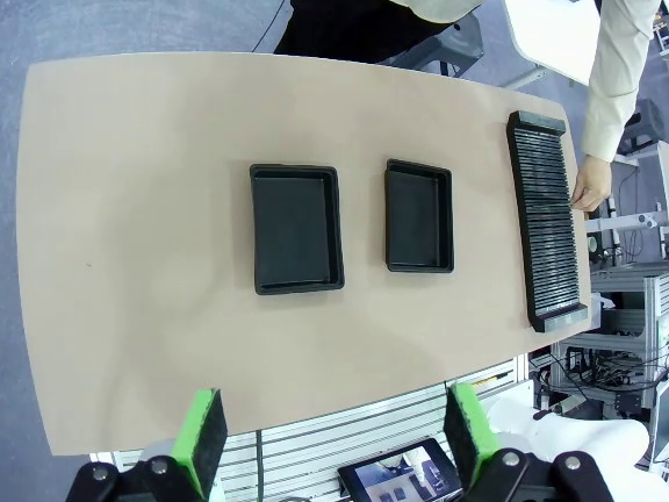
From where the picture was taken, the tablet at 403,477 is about 77.8 centimetres away.
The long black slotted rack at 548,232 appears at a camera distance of 85.6 centimetres.
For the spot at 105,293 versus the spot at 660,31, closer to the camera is the spot at 105,293.
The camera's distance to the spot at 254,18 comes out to 152.6 centimetres.
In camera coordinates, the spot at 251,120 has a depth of 62.5 centimetres.
